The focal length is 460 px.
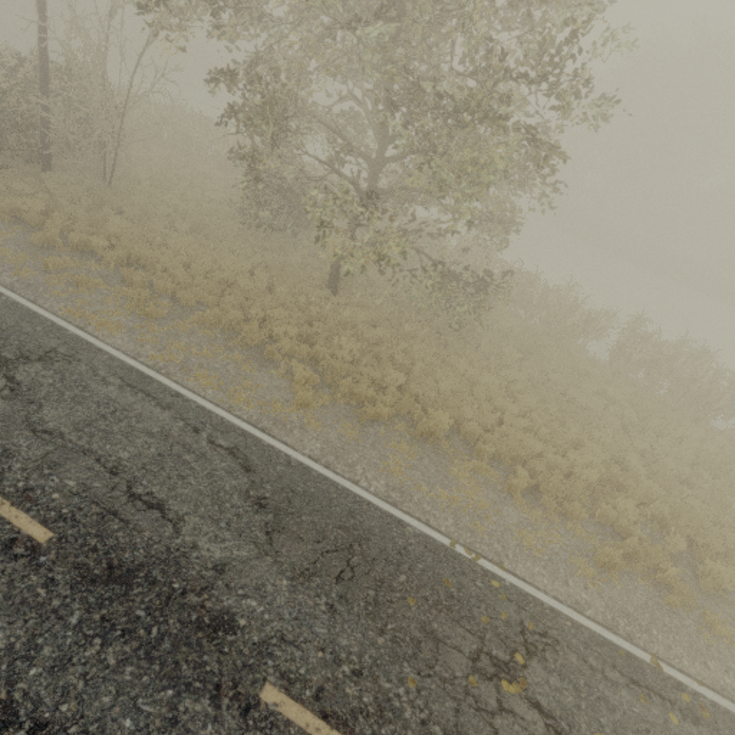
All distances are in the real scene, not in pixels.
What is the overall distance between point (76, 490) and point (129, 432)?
4.57ft

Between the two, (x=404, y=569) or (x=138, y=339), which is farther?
(x=138, y=339)

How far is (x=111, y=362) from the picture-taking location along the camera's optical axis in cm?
947

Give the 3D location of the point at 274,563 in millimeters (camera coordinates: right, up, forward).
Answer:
(-1385, -2922, 6851)

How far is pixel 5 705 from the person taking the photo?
474cm

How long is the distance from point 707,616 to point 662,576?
0.91 m

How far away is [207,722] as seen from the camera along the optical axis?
509 cm

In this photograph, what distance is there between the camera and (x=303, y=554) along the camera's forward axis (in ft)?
23.4

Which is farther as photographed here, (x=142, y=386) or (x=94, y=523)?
(x=142, y=386)

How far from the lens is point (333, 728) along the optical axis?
538 cm

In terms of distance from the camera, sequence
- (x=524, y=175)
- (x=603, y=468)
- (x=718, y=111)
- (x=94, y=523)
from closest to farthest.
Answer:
(x=94, y=523)
(x=603, y=468)
(x=524, y=175)
(x=718, y=111)

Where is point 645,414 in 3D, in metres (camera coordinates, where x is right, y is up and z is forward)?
(8.71, -1.46, 14.42)

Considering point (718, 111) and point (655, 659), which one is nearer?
point (655, 659)

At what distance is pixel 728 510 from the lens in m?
11.7

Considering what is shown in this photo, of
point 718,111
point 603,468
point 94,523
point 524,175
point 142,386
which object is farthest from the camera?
point 718,111

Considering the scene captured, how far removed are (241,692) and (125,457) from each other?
161 inches

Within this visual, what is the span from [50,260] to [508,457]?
12.4 meters

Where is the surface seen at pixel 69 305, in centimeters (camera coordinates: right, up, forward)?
(-708, 148, 1090)

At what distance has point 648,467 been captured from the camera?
1233 cm

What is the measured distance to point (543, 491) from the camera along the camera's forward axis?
10260 millimetres

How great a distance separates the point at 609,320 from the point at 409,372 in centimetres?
1136

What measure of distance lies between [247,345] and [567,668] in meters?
9.26
